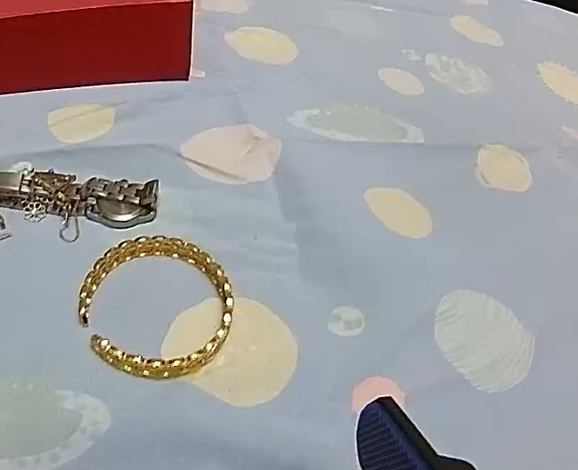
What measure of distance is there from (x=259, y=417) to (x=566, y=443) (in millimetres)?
125

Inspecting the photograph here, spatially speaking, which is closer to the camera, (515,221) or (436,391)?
(436,391)

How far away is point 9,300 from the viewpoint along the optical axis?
7.23 inches

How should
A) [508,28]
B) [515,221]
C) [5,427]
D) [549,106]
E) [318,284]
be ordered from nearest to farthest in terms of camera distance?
[5,427] → [318,284] → [515,221] → [549,106] → [508,28]

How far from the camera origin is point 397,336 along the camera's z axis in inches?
8.06

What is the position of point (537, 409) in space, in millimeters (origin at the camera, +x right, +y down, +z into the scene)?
(102, 65, 193)

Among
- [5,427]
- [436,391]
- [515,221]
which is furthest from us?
[515,221]

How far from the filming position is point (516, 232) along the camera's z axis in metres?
0.26

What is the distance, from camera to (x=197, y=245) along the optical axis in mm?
217

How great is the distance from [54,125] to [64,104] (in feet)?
0.06

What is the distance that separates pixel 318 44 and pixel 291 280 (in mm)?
196

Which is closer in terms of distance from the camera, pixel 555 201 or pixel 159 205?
pixel 159 205

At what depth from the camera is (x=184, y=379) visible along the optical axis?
0.18 metres

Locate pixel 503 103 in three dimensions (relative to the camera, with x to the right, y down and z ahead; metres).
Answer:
(0.148, -0.084, 0.340)

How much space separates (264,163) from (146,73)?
0.293ft

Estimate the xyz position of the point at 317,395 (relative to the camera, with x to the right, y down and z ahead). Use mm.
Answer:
(11, 54, 182)

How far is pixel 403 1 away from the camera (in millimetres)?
425

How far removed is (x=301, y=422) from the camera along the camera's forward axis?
17.5 centimetres

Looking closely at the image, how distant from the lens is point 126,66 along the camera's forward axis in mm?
276

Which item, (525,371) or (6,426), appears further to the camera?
(525,371)

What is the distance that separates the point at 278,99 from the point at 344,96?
41 mm

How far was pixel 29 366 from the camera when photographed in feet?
0.55

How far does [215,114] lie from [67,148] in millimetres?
78
